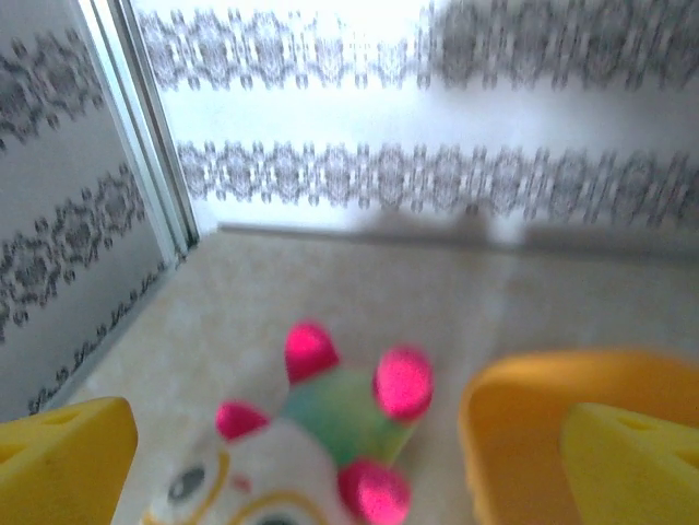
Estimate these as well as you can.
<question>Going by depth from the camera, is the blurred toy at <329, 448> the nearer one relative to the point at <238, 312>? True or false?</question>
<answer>true</answer>
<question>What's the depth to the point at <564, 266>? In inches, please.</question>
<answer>17.5 in</answer>
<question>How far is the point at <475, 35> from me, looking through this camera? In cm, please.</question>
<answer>37.3 cm</answer>
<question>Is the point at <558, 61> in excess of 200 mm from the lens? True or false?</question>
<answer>true</answer>
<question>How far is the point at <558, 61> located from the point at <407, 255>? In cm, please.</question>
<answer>22.9 cm</answer>
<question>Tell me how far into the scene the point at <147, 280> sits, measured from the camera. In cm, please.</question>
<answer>53.0 cm</answer>
